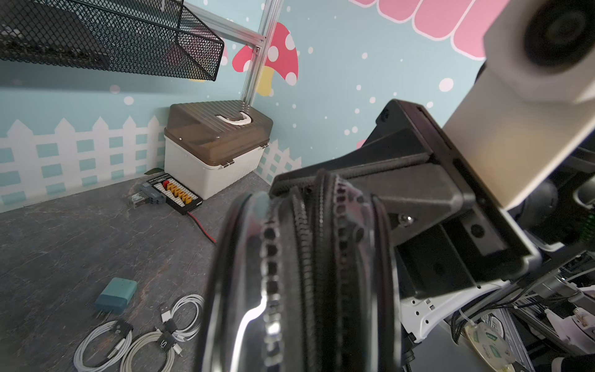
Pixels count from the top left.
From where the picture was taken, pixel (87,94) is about 44.8 centimeters away.
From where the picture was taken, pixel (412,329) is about 41.2 centimeters away.
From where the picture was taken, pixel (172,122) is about 56.4 centimeters away.
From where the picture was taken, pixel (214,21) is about 55.9 centimeters away.
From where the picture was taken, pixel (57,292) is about 35.2 centimeters away.
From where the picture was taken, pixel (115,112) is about 51.1 centimeters away.
